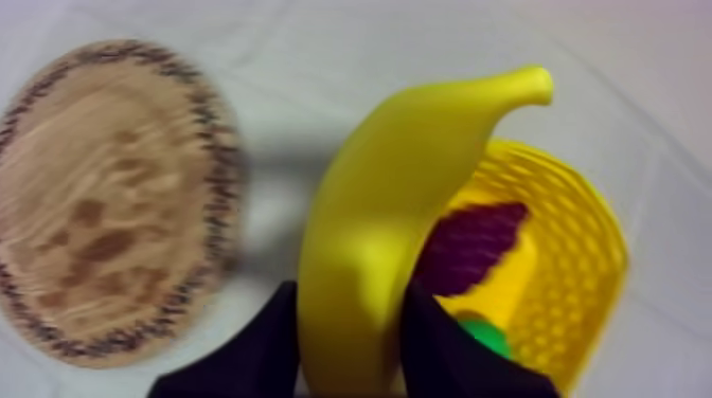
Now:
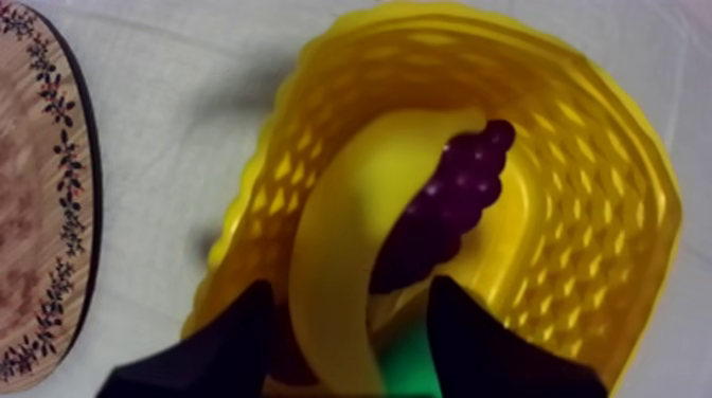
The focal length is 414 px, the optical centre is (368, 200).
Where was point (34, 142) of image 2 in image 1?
[183, 169]
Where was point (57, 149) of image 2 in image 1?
[208, 179]
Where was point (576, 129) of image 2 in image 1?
[569, 212]
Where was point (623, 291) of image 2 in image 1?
[594, 312]
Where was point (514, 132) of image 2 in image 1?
[528, 212]
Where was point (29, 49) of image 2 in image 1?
[184, 94]
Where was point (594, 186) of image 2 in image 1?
[578, 248]
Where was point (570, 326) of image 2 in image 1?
[559, 335]
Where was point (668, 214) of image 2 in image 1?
[622, 265]
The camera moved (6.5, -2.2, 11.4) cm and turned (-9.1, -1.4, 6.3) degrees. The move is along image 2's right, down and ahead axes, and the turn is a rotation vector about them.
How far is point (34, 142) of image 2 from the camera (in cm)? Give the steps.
Same point in image 1: (183, 169)
Lens distortion: too large to triangulate
Estimated depth ~ 19.8 cm
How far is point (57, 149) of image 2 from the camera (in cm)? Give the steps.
Same point in image 1: (208, 179)
Lens distortion: too large to triangulate
Estimated depth ~ 19.8 cm
